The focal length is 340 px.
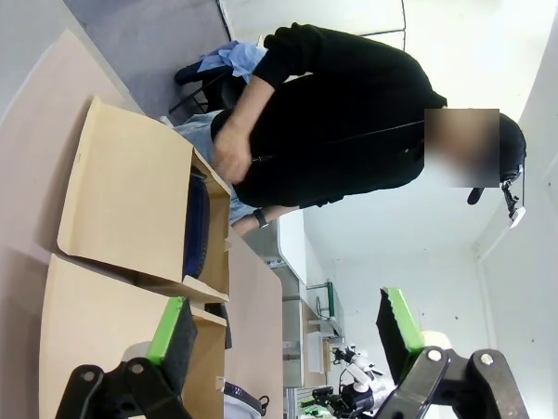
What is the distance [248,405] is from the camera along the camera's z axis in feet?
2.050

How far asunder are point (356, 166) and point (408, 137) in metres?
0.154

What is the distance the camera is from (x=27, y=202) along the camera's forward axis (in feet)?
0.990

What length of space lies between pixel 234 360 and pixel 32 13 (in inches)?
32.60

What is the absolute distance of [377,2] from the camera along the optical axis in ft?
8.220

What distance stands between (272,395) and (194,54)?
2374 millimetres

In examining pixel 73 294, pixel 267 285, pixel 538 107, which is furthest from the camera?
pixel 538 107

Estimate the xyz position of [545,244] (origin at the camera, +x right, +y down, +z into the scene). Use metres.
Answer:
(2.086, 0.275, 2.040)

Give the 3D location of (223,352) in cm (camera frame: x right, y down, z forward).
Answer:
(-10.1, 25.7, 56.4)

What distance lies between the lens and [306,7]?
107.02 inches

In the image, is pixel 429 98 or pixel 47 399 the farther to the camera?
pixel 429 98

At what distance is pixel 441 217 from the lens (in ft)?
10.575

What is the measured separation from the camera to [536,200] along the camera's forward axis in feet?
7.271

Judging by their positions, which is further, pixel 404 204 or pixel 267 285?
pixel 404 204

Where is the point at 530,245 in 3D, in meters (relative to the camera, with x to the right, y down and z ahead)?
(2.115, 0.303, 2.263)

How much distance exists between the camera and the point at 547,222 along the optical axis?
6.657 feet

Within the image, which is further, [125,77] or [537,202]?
[537,202]

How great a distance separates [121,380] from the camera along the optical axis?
0.087 meters

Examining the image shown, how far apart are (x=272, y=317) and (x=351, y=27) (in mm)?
2710

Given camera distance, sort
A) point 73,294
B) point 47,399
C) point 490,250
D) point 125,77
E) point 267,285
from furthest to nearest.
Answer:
point 490,250
point 125,77
point 267,285
point 73,294
point 47,399

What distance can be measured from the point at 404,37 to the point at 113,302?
308.5cm

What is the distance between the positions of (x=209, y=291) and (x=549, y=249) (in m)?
2.621

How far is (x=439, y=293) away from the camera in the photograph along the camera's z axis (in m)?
3.276
